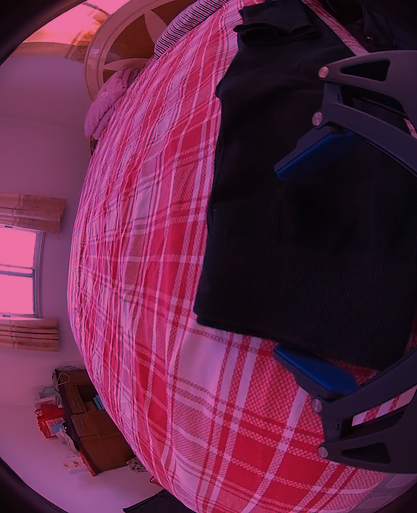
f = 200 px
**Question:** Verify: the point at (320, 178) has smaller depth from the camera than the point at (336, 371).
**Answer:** No.

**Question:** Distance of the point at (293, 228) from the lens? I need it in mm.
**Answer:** I'd estimate 96 millimeters.

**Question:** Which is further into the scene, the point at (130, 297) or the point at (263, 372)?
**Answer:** The point at (130, 297).

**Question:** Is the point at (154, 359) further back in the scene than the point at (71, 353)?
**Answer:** No.

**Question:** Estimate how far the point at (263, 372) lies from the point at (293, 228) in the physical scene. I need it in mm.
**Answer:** Around 84 millimeters.

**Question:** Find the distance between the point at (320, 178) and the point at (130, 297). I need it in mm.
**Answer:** About 234 millimeters, straight-line.

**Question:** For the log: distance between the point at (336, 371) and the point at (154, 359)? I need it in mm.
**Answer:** Somewhere around 171 millimeters.

